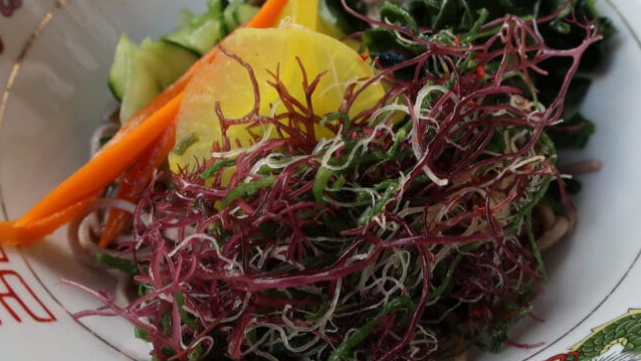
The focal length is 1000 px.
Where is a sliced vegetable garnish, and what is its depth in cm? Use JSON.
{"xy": [113, 153], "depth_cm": 19.2}
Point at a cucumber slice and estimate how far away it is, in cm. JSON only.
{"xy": [145, 72], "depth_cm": 20.3}
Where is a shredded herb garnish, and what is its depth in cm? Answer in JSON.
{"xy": [375, 193], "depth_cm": 16.5}
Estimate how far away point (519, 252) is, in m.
0.180
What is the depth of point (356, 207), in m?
0.168
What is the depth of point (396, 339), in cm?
16.9
